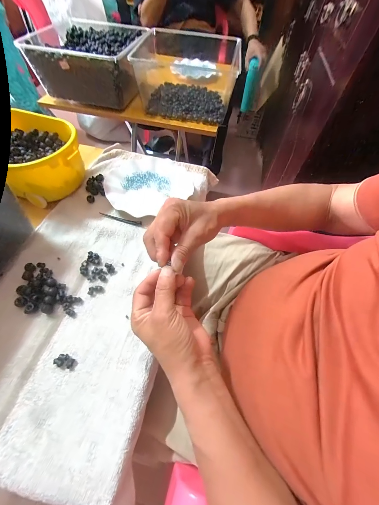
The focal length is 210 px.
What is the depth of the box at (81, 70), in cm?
67.3
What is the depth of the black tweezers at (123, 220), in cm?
42.4
